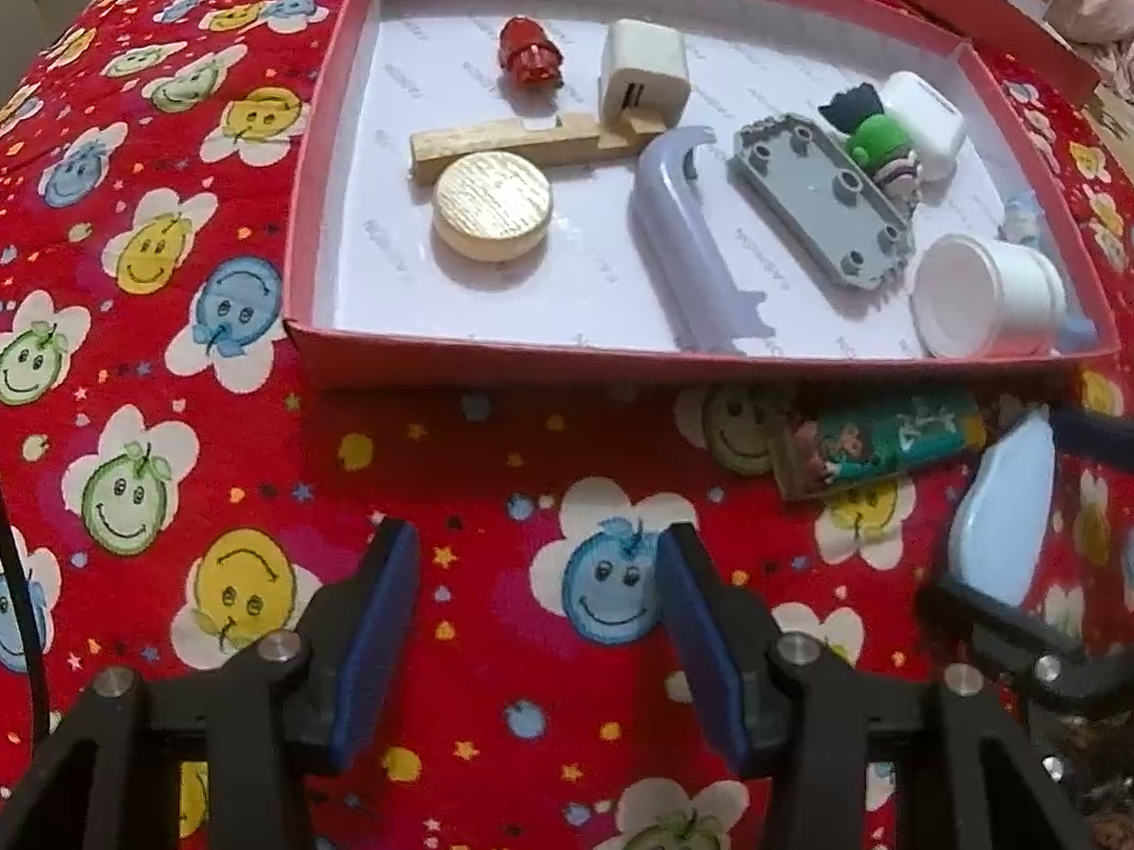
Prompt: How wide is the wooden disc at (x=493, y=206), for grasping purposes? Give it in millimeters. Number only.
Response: 30

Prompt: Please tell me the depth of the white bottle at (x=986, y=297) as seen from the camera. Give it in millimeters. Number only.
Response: 127

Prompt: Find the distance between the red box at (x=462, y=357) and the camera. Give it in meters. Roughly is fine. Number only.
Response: 0.11

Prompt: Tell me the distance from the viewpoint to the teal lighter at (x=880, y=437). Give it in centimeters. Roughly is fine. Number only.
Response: 13

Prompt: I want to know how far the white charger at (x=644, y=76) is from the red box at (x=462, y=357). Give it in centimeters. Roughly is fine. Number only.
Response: 11

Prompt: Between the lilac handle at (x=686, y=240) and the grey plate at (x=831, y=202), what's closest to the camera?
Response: lilac handle

